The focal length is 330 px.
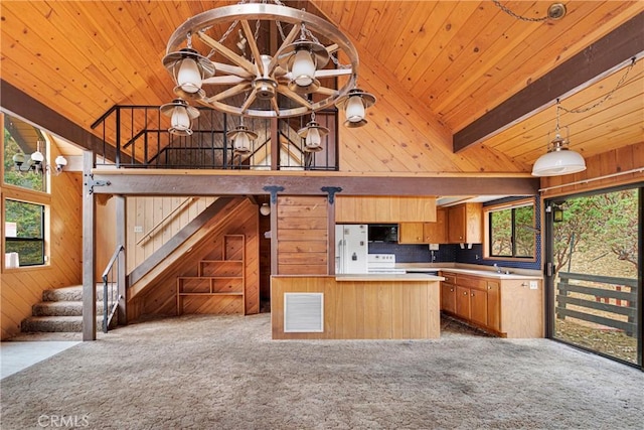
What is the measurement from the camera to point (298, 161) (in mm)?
5746

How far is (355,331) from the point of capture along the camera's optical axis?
467 centimetres

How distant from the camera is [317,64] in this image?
1990 mm

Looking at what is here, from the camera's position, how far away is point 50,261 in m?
5.76

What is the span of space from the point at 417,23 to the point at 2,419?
535 centimetres

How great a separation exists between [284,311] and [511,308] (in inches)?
126

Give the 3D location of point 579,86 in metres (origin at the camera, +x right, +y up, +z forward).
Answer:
(2.11, 1.06, 2.75)

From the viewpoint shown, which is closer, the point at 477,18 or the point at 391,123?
the point at 477,18

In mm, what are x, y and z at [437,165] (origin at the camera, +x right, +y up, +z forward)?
(1689, 723, 4902)

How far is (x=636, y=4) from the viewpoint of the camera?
7.38 ft

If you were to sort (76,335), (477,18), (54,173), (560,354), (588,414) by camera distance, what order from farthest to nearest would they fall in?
(54,173)
(76,335)
(560,354)
(477,18)
(588,414)

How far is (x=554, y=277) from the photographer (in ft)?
15.4

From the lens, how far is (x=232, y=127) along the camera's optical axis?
697 cm

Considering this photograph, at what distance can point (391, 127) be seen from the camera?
491 centimetres

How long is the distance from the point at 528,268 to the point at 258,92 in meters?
4.78

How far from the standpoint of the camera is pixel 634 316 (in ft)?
12.0

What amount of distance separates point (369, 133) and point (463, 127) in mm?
1292

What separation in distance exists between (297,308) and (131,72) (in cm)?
391

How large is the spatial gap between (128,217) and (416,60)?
19.3 ft

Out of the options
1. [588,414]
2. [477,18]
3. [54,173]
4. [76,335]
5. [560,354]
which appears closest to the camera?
[588,414]

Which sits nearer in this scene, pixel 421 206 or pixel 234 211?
pixel 421 206

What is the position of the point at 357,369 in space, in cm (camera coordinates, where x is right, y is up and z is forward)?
(38, -164, 355)

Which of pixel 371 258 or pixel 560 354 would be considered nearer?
pixel 560 354
